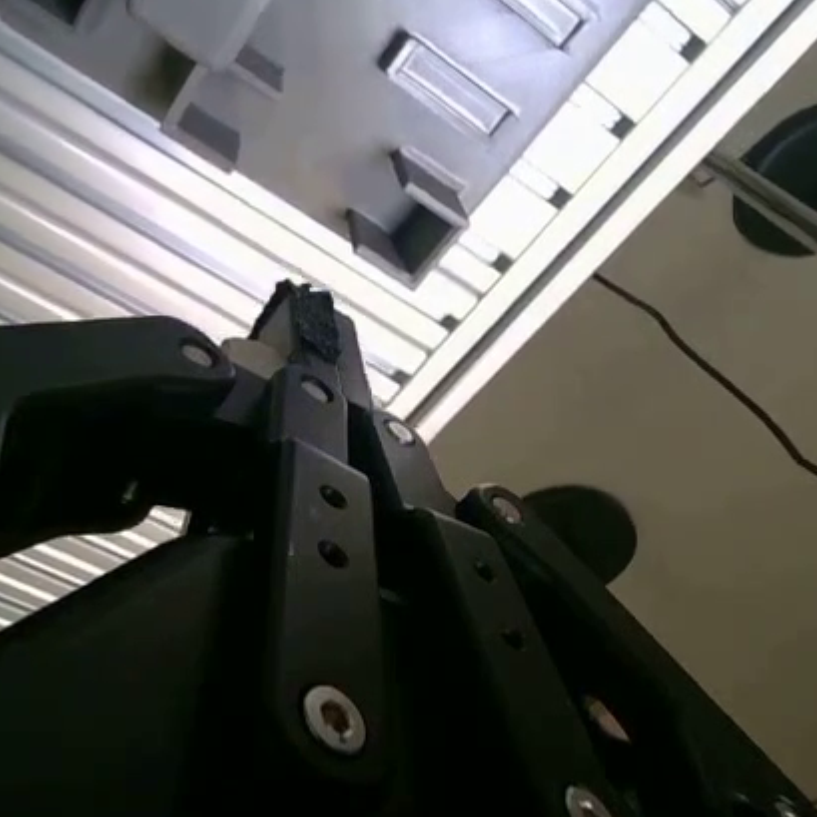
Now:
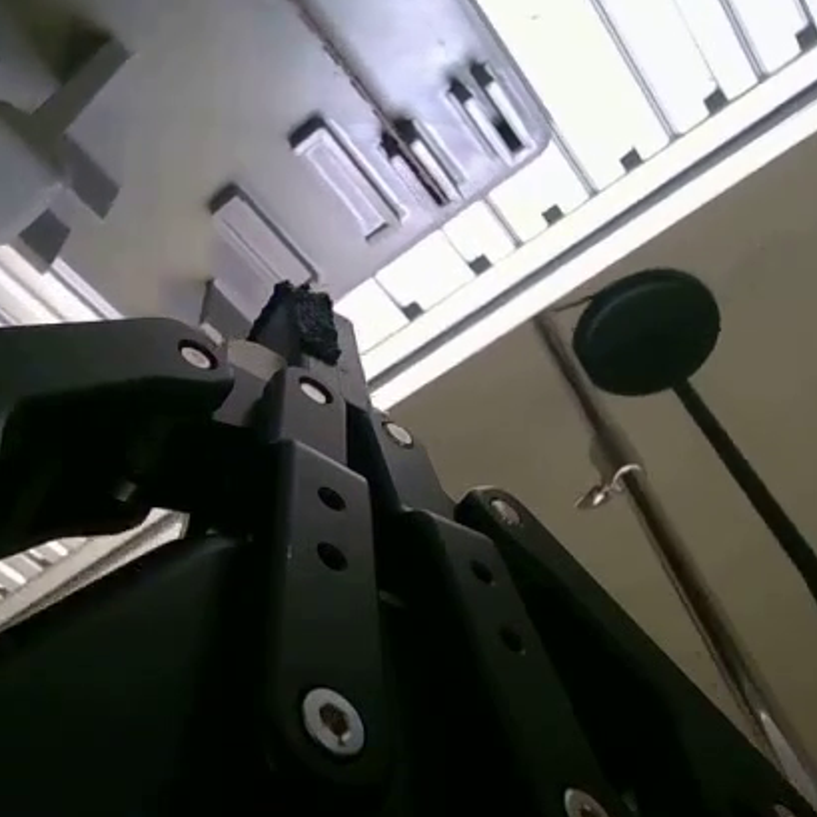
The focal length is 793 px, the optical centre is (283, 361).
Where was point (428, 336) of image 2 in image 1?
[643, 154]
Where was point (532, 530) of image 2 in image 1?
on the gripper
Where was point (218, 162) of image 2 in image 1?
[379, 9]
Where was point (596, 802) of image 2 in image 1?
on the gripper
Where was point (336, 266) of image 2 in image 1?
[529, 93]
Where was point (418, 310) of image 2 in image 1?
[627, 124]
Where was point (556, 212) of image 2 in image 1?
out of view
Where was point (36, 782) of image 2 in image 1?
on the gripper
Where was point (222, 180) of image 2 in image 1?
[387, 29]
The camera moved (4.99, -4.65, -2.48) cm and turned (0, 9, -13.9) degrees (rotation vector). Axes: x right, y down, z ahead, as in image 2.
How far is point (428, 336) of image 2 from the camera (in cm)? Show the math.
Match in image 1: (643, 154)
Lens distortion: small
Without the rotation = (643, 154) rotated by (0, -9, 13.9) degrees = (539, 239)
Parallax in x = 539 - 428 = 111 px
Pixels from centre = 539 - 283 = 256 px
Depth = (focal length × move right - pixels from centre × move ahead) / parallax = (793 × 4.99 - 256 × (-2.48)) / 111 = (3957.07 - (-634.88)) / 111 = 4591.95 / 111 = 41.4 cm
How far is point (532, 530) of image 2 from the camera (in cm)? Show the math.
Match in image 1: it moves with the camera, so can't triangulate
Depth ≈ 11.0 cm
